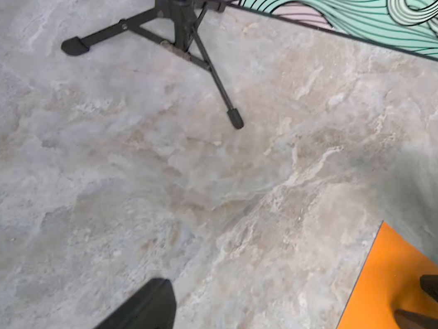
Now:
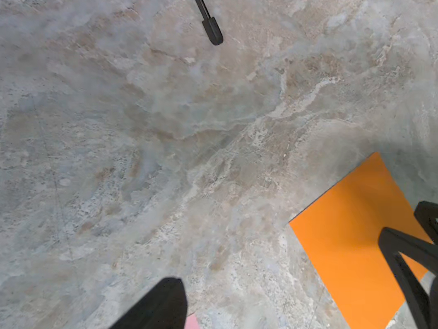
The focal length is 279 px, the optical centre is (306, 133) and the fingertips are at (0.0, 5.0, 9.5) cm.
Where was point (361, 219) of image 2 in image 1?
[374, 276]
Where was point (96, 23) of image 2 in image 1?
[145, 121]
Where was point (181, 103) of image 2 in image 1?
[210, 179]
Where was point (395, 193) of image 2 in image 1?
[405, 249]
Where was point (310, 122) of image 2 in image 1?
[320, 187]
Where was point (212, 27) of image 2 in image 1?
[235, 115]
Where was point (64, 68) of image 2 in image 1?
[120, 158]
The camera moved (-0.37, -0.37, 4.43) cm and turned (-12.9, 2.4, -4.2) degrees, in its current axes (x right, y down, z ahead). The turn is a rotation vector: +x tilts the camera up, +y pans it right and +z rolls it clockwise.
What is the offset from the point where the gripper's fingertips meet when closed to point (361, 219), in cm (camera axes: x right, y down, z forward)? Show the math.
Match in image 1: (374, 276)
Lens distortion: small, but non-square pixels can throw off triangulation
Depth by eye ≈ 26.6 cm
Right of the camera ≈ 5.3 cm
Down from the camera ≈ 7.7 cm
From the fingertips = (right, down, depth) − fingertips = (5.3, 7.7, 26.6) − (0.0, 5.0, 9.5) = (5.3, 2.7, 17.1) cm
Between the fingers? no
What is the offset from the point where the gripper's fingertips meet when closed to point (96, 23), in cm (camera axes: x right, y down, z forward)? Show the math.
Match in image 1: (145, 121)
Lens distortion: small
With the camera's turn undone = (145, 121) rotated by (12.9, -2.4, 4.2) degrees = (126, 42)
Disparity in x = 126 − 96 = 30 px
Pixels from centre = 126 − 306 = -180 px
Depth = (focal length × move right − pixels from centre × move ahead) ÷ disparity = (279 × (-0.37) − (-180) × 4.43) ÷ 30 = (-103.23 − (-797.4)) ÷ 30 = 694.17 ÷ 30 = 23.1 cm
Right of the camera ≈ -17.5 cm
Down from the camera ≈ -8.6 cm
From the fingertips = (right, down, depth) − fingertips = (-17.5, -8.6, 23.1) − (0.0, 5.0, 9.5) = (-17.5, -13.6, 13.6) cm
Between the fingers? no
